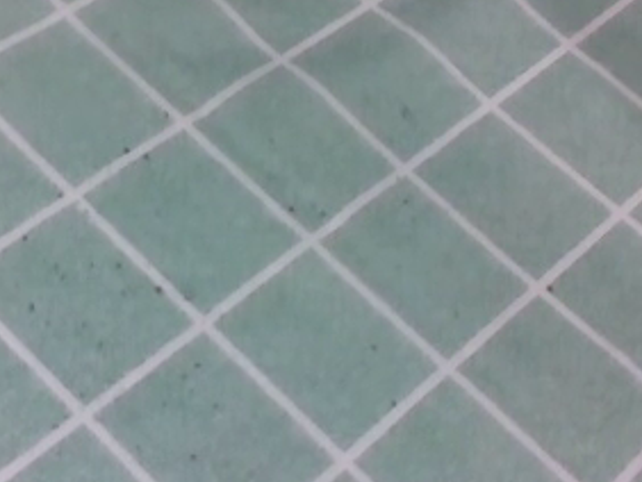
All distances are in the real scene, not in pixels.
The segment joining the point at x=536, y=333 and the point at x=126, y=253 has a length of 10.3 cm.
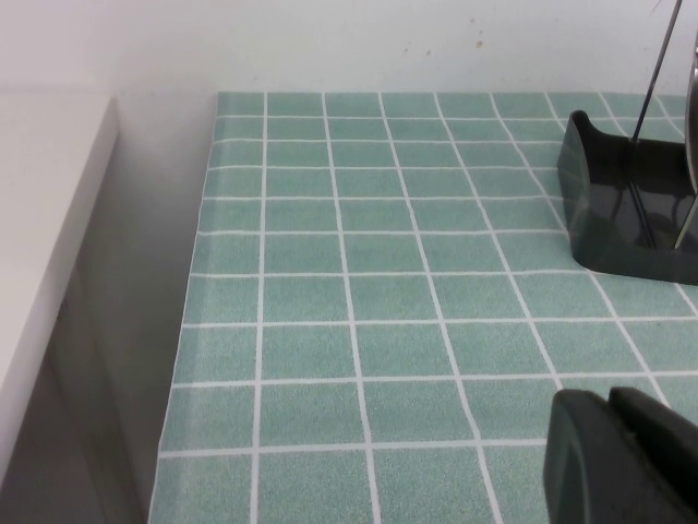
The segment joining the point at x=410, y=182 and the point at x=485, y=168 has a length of 6.5 cm.
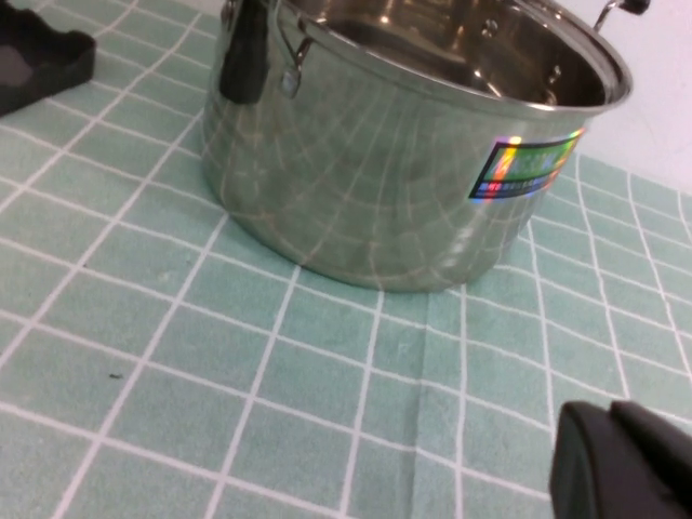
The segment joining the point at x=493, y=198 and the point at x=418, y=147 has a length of 5.7 cm.
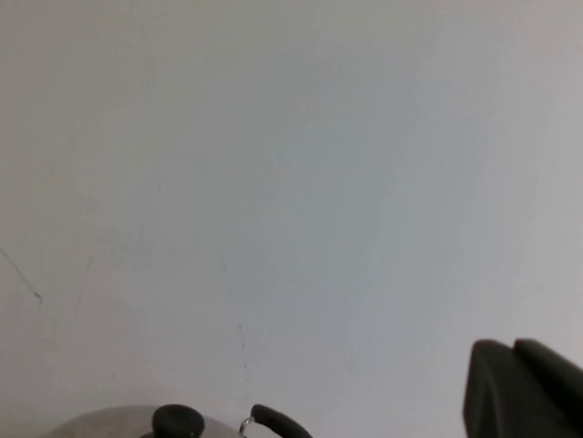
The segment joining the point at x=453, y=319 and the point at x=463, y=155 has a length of 15.4 cm.
